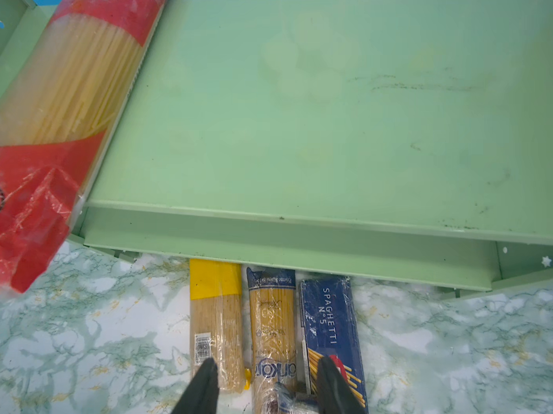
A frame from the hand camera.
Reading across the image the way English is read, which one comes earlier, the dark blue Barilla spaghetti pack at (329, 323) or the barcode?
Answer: the barcode
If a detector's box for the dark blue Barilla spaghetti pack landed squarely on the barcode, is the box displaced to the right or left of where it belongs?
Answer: left
